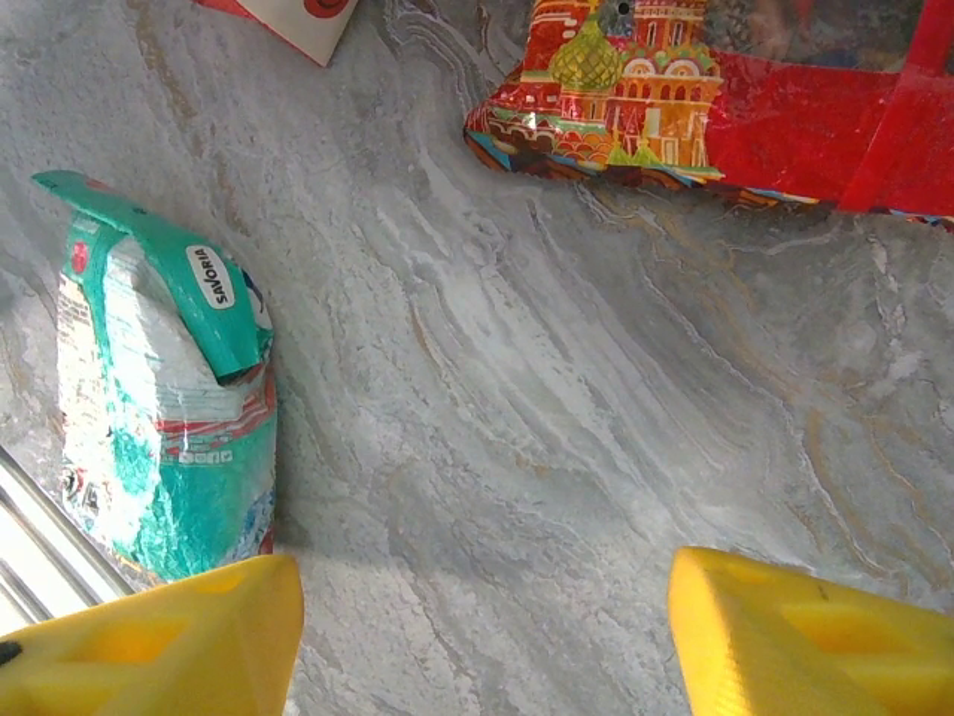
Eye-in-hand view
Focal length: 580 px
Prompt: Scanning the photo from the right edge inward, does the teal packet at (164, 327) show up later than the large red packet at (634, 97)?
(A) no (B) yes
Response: (B) yes

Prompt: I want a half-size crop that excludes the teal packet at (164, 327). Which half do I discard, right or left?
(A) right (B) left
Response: (B) left

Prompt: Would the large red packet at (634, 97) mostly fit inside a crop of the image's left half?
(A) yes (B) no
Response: (B) no

